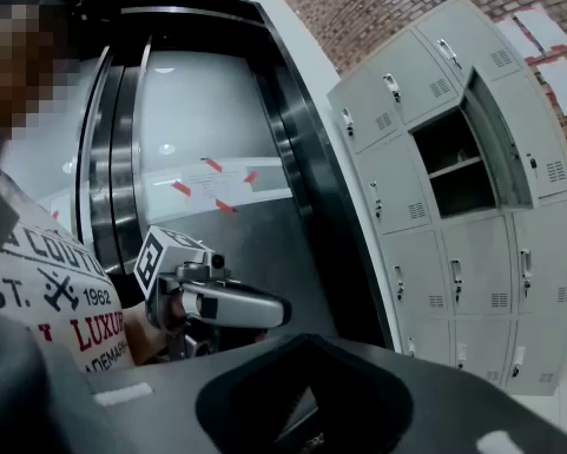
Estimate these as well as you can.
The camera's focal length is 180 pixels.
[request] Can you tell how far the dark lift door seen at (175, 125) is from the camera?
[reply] Around 30.6 in.
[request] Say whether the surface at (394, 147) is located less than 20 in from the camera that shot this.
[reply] no
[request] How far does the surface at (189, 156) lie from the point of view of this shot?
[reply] It's roughly 30.4 in from the lens.
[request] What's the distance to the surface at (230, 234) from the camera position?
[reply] Maybe 30.2 in.
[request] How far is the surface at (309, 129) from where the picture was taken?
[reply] About 34.8 in from the camera.
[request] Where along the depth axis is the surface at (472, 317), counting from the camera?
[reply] Approximately 17.7 in.
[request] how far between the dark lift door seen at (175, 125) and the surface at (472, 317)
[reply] approx 64.6 in
